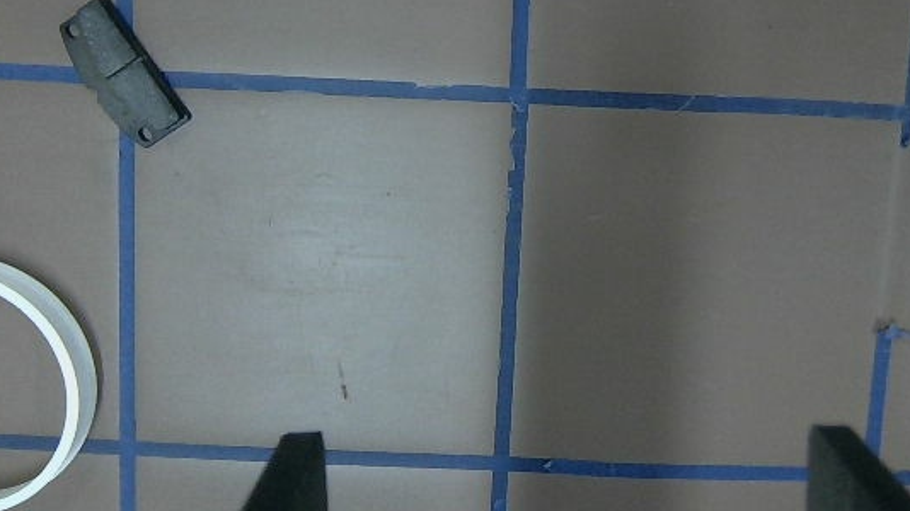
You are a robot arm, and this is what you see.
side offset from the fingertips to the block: left: 24.0cm
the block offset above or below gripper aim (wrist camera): up: 7.6cm
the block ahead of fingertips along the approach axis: 32.0cm
